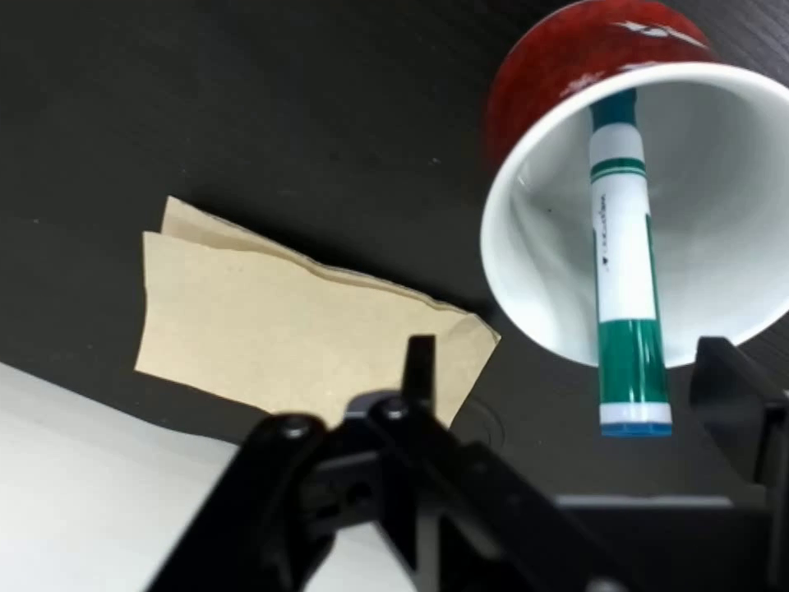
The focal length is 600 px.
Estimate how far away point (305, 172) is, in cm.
25.3
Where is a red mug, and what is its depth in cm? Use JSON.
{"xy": [591, 53], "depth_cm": 16.2}
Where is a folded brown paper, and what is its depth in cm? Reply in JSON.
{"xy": [291, 321], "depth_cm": 29.2}
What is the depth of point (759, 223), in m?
0.187
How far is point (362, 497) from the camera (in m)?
0.117
